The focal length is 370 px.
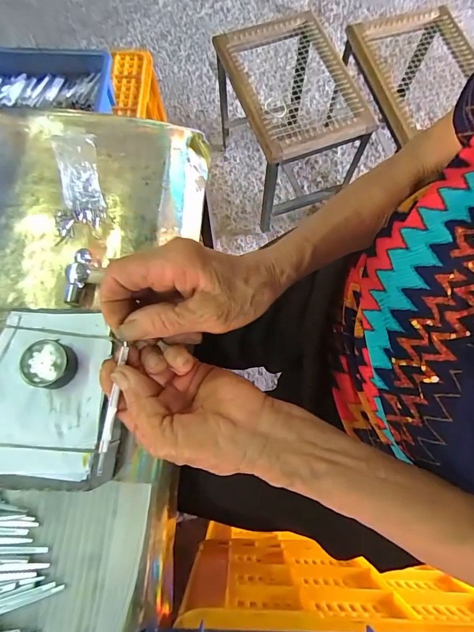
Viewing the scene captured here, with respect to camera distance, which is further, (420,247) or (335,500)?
(420,247)

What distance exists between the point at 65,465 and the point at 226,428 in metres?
0.159

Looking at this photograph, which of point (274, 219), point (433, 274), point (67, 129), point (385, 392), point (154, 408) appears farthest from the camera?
point (274, 219)

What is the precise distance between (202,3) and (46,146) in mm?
1404

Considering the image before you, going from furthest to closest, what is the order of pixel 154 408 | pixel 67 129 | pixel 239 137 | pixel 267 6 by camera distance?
pixel 267 6
pixel 239 137
pixel 67 129
pixel 154 408

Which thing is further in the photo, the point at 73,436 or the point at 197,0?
the point at 197,0

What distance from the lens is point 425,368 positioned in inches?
9.63

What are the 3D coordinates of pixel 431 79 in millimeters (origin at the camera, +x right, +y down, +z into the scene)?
(640, -777, 1213)

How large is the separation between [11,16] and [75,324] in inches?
65.26

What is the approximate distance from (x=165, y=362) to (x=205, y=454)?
0.199ft

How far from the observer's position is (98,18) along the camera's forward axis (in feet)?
4.766

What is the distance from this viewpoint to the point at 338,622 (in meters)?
0.328

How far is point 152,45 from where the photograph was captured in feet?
4.537

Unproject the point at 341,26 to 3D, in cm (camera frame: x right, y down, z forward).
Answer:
(38.6, -106.1, 137.1)

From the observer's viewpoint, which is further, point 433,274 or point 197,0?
point 197,0

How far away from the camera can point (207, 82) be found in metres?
1.289

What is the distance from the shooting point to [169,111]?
123.6 cm

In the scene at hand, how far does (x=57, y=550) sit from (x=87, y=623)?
64 mm

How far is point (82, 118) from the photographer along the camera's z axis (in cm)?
46.8

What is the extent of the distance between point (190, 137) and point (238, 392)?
0.381 metres

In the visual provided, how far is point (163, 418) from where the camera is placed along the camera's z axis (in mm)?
214

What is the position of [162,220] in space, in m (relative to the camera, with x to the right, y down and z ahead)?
(-0.086, -0.110, 0.431)

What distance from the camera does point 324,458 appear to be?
219mm
